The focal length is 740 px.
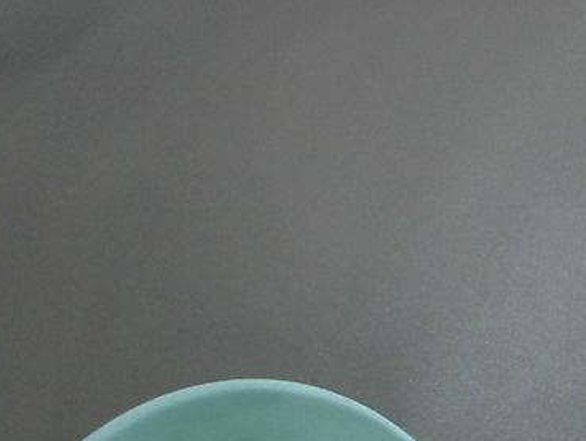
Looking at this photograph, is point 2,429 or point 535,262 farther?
point 535,262

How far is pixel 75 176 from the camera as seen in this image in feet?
0.877

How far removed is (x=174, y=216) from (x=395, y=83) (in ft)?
0.387

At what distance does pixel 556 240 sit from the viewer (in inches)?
12.30

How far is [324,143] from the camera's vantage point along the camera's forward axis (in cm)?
30.2

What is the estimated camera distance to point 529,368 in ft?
0.930

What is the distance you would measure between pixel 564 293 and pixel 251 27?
0.562ft

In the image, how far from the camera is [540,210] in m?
0.317

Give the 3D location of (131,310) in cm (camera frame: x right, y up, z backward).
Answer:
(-5.4, -3.1, -25.2)

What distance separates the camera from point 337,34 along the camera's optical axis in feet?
1.075

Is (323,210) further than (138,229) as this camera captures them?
Yes

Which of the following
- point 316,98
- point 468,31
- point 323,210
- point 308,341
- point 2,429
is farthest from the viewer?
point 468,31

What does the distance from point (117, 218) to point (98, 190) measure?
0.040 ft

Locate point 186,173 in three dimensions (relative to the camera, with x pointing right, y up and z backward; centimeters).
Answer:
(-4.0, 1.8, -27.9)

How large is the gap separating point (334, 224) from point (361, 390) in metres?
0.065

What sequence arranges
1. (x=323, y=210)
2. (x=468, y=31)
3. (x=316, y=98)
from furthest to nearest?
(x=468, y=31), (x=316, y=98), (x=323, y=210)

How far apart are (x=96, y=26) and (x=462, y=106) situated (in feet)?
0.519

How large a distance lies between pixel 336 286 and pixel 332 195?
0.038 meters

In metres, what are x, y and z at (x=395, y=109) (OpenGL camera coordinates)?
(0.044, 0.048, -0.319)

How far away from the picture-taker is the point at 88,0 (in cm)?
30.0

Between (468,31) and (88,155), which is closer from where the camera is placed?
(88,155)

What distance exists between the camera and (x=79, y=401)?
23.6cm

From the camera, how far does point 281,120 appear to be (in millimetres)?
301
